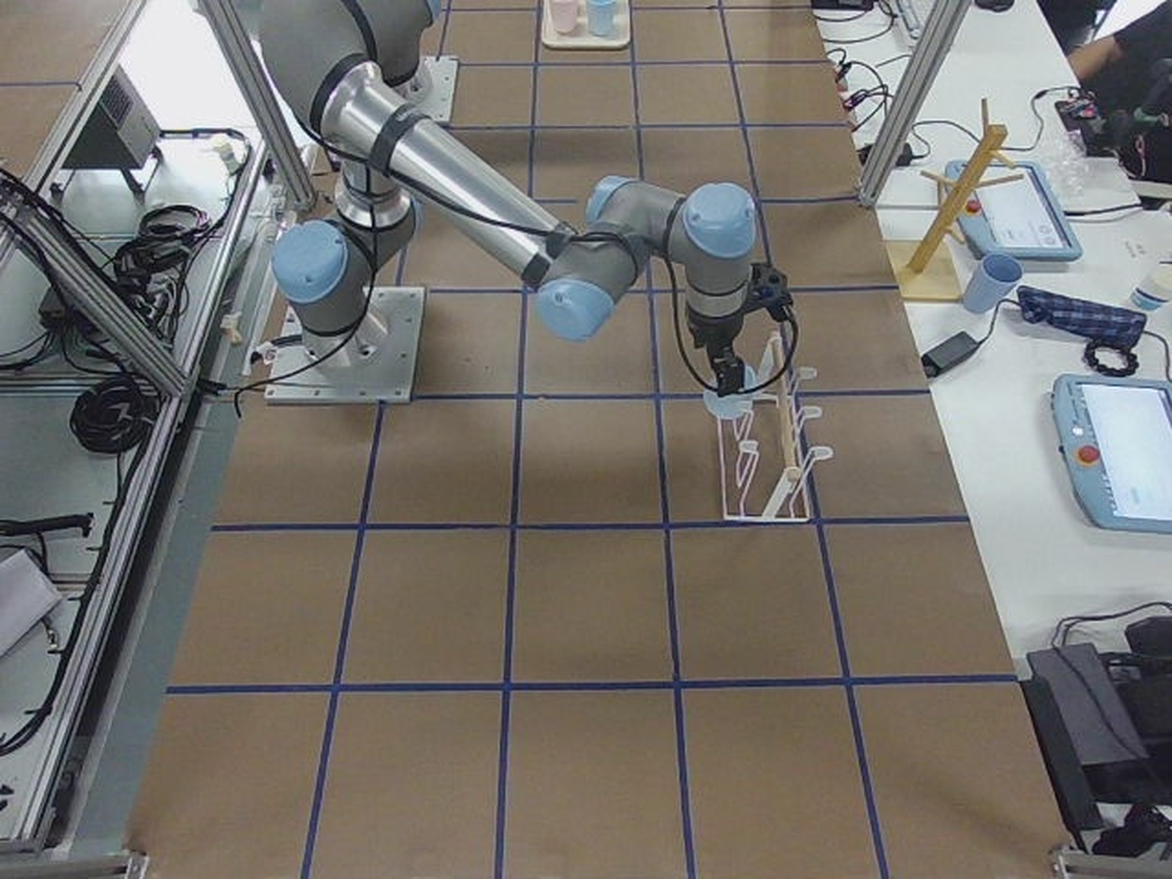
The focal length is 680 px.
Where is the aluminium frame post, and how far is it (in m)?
(938, 32), 1.103 m
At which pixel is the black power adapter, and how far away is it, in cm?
(947, 354), 127.9 cm
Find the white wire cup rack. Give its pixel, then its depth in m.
(764, 460), 1.107 m
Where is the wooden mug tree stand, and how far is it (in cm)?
(931, 268), 139.7 cm
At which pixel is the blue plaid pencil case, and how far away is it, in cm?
(1048, 310), 131.9 cm
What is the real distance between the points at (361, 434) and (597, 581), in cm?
47.1
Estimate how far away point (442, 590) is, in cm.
101.1
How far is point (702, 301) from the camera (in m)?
0.823
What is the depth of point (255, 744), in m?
0.908
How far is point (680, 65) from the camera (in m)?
1.638
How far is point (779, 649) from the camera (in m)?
0.962
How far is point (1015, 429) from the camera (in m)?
1.225
